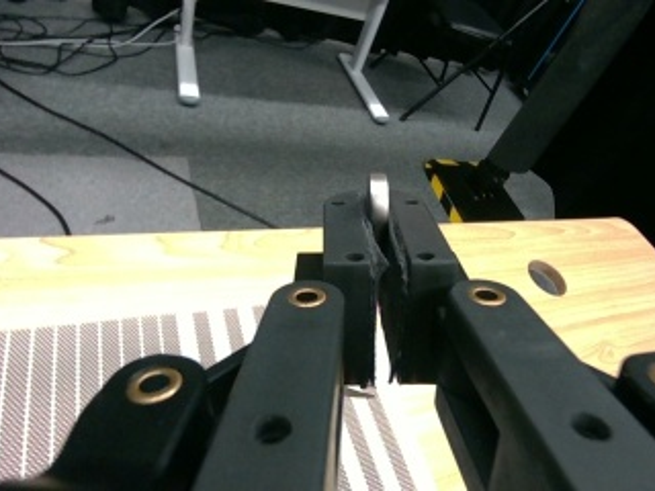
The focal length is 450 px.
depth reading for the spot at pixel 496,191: 6 ft.
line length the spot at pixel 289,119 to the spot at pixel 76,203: 3 ft.
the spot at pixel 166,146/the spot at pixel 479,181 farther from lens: The spot at pixel 479,181.
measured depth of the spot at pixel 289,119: 6 ft.
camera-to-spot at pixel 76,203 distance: 4 ft.
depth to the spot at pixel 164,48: 6 ft.
